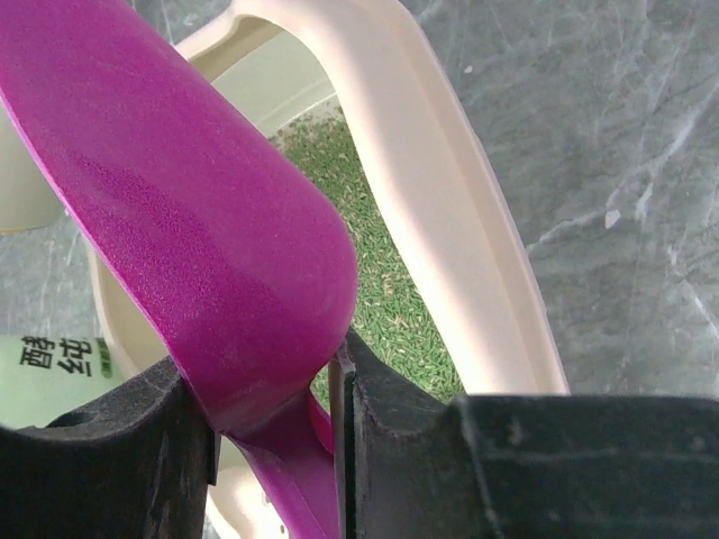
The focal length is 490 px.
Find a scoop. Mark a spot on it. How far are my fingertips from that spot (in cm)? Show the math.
Where the fingertips would meet: pixel (283, 328), depth ≈ 14.9 cm
Scoop: pixel (215, 230), depth ≈ 9.0 cm
Ahead = object depth - fingertip depth = 9.0 - 14.9 = -5.9 cm
Right of the fingertips ≈ -1.0 cm
Down from the fingertips ≈ -2.5 cm
Straight-line distance = √(ahead² + right² + down²) = √((-5.9)² + (-1.0)² + (-2.5)²) = 6.5 cm
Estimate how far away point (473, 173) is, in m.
0.21
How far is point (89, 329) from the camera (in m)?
0.61
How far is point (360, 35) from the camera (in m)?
0.22
